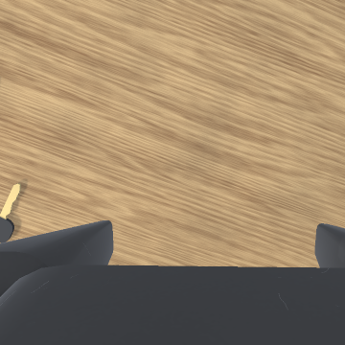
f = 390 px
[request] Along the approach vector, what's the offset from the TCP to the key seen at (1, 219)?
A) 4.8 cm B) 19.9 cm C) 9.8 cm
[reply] B) 19.9 cm
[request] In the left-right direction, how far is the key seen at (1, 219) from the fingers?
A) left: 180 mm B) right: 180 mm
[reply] A) left: 180 mm
